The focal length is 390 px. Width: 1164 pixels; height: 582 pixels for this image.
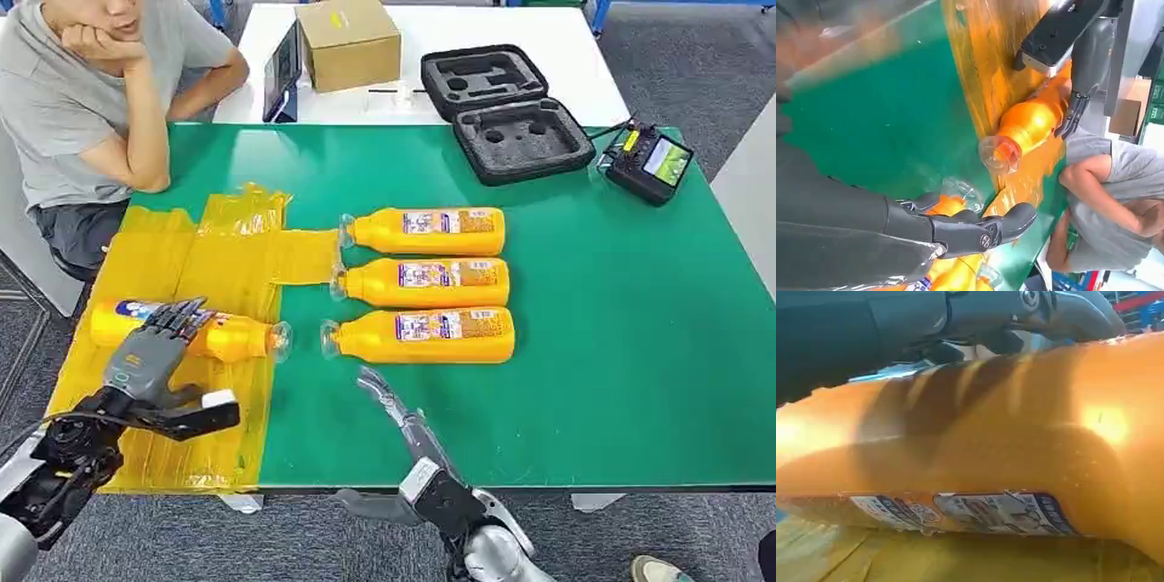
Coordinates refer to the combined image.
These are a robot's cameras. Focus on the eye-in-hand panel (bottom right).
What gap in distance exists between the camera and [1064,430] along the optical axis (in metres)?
0.104

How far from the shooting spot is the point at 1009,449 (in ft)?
0.377

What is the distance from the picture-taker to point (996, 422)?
0.387 feet

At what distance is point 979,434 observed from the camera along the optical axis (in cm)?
12.1

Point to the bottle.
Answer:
(1080, 445)

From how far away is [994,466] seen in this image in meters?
0.119
